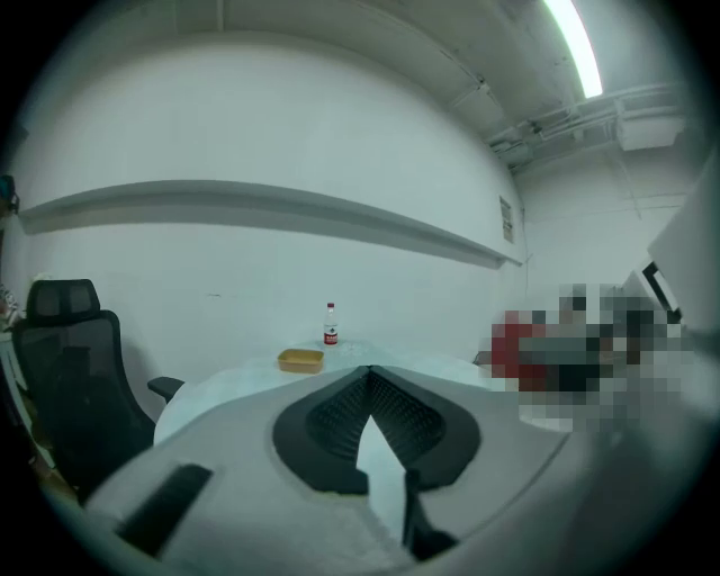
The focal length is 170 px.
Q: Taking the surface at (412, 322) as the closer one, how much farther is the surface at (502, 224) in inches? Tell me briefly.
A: By about 17.7 inches.
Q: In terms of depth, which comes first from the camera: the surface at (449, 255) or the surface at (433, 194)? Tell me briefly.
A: Should be the surface at (433, 194).
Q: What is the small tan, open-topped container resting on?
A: The tan container is resting on the white table.
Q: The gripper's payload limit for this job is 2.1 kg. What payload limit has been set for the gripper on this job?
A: The gripper's payload limit is 2.1 kg.
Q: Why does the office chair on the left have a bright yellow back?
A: The office chair's back is actually black, not yellow.
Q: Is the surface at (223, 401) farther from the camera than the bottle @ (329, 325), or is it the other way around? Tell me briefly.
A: The bottle @ (329, 325) is deeper.
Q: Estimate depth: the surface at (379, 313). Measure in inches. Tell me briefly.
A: It's roughly 43.1 inches from the lens.
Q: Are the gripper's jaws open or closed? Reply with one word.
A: Closed
